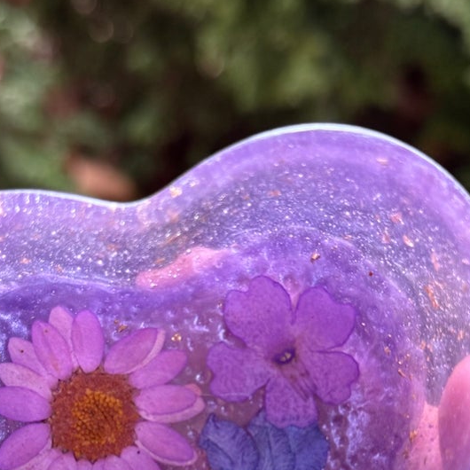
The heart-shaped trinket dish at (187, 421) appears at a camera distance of 9.7 inches.
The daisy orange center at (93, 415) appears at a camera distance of 9.6 inches.
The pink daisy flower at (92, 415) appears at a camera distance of 9.6 inches.
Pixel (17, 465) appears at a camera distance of 9.5 inches.
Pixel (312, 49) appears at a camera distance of 11.3 inches.
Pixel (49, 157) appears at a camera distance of 11.6 inches.
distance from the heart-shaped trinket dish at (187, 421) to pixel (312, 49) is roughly 3.1 inches
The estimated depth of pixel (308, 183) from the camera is 8.8 inches.
